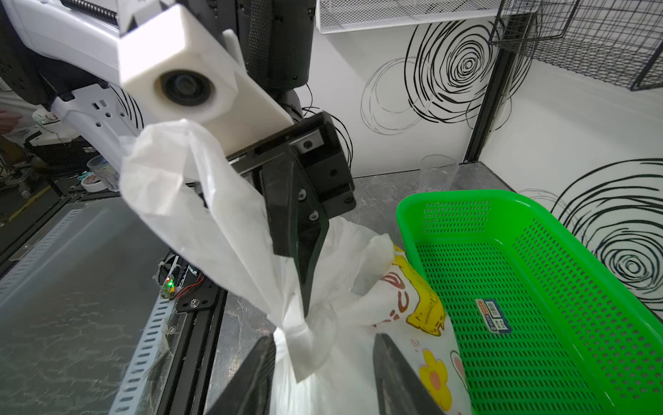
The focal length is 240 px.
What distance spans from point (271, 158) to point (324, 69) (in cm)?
55.0

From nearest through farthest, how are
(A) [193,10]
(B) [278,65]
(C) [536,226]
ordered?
(A) [193,10] → (B) [278,65] → (C) [536,226]

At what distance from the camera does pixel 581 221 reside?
1.704 feet

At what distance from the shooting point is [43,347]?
0.389 meters

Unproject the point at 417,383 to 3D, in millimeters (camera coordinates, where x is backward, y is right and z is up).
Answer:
(-69, 25, -47)

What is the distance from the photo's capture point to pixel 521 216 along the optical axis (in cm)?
46.3

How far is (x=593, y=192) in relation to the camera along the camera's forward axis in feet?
1.630

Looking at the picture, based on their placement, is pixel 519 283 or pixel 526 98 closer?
pixel 519 283

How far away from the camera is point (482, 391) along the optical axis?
0.327 meters

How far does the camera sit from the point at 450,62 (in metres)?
0.633

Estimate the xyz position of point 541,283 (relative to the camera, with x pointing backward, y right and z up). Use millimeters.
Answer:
(-422, 362, -123)

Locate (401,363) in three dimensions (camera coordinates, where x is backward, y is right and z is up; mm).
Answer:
(-76, 22, -46)

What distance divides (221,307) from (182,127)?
1.418 feet

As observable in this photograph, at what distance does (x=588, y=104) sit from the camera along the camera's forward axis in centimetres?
49.7

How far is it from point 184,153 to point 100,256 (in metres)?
0.665

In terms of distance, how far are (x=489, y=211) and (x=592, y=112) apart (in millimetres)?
271

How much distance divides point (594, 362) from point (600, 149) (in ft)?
1.219

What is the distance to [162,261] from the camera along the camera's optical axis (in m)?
0.504

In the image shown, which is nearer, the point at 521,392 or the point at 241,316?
the point at 521,392

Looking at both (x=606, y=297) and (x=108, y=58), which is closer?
(x=108, y=58)

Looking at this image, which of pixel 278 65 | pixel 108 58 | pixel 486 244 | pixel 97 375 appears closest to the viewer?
pixel 278 65

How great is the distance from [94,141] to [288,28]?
0.333 m

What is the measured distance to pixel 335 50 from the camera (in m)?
0.579
